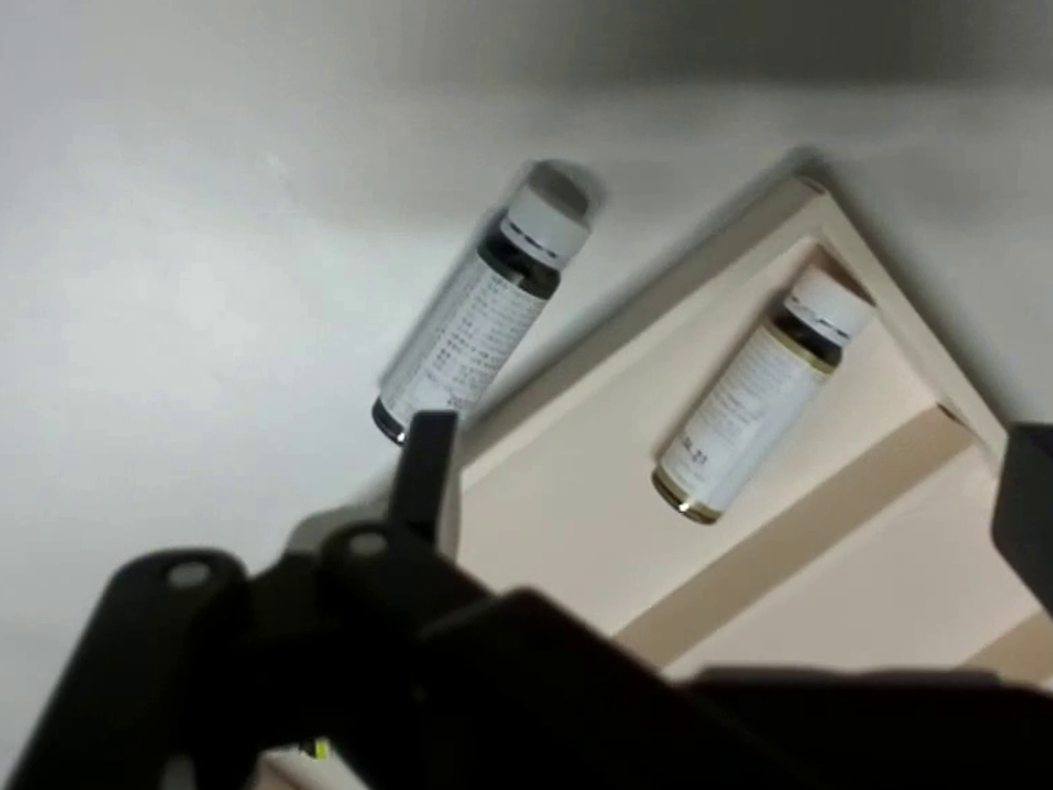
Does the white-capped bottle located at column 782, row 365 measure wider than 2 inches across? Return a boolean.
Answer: false
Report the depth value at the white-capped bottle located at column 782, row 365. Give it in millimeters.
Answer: 274 millimeters
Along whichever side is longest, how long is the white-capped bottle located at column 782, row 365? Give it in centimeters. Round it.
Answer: 8 centimeters
